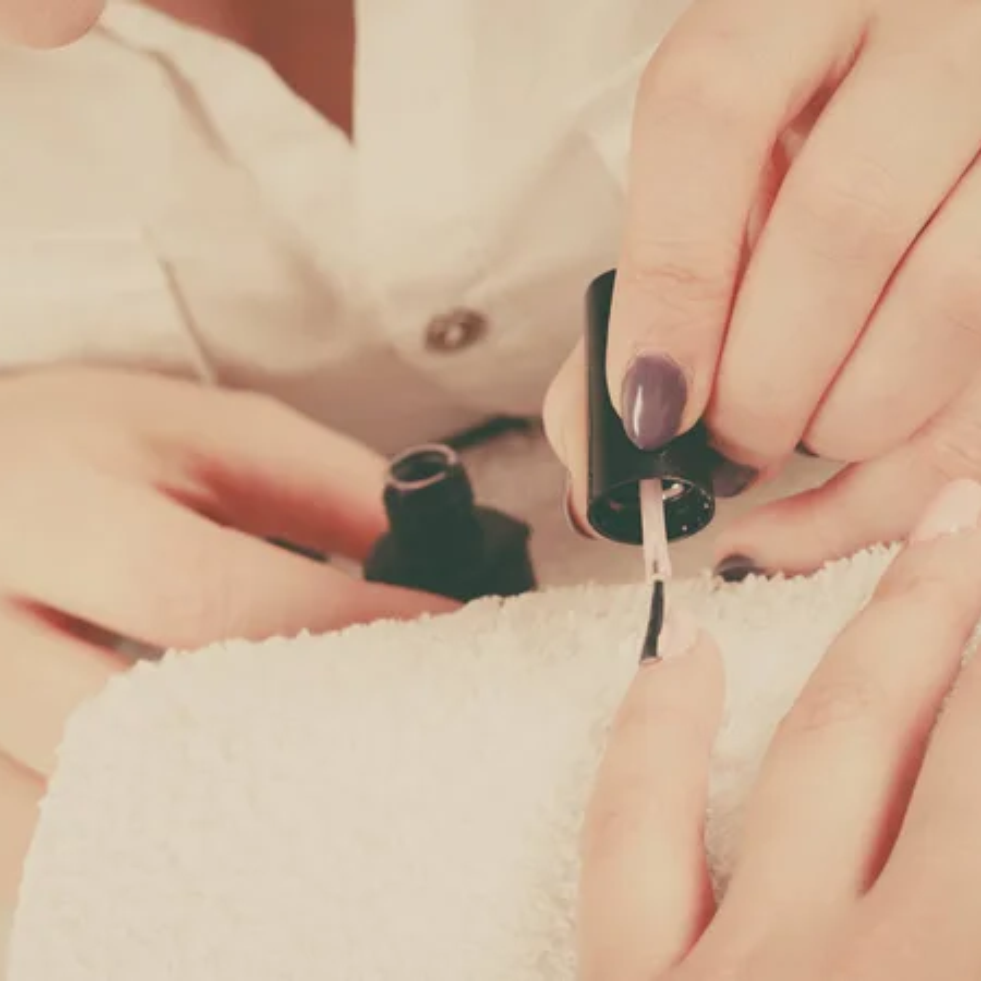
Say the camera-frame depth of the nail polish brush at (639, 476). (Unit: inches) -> 10.2 in
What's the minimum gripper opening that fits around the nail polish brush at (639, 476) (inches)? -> 0.7 in
